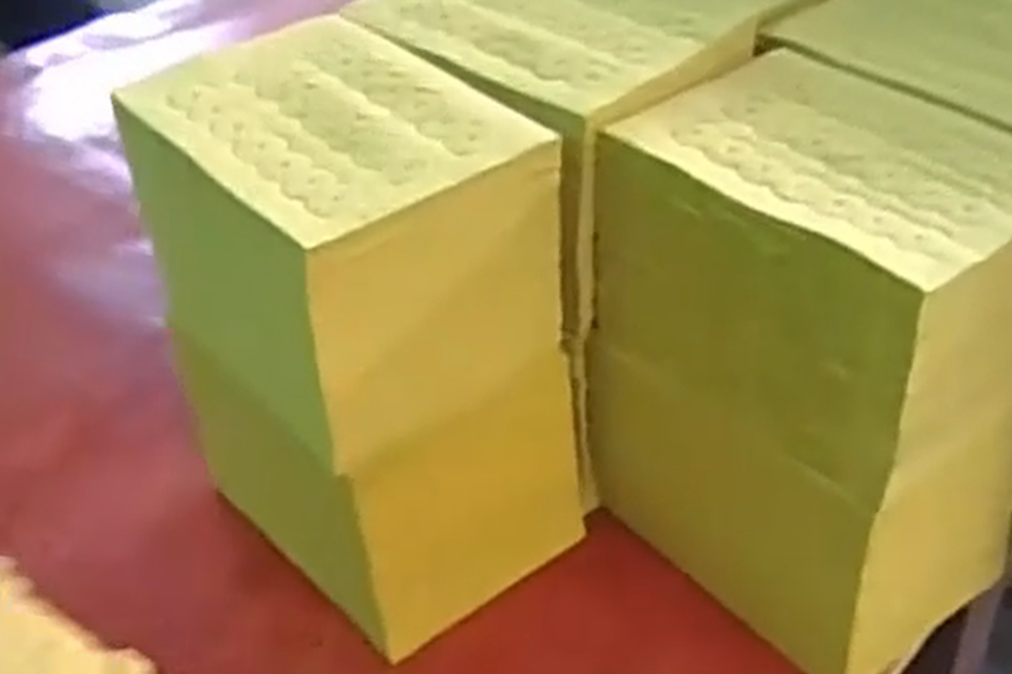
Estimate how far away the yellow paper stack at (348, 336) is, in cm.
56.0
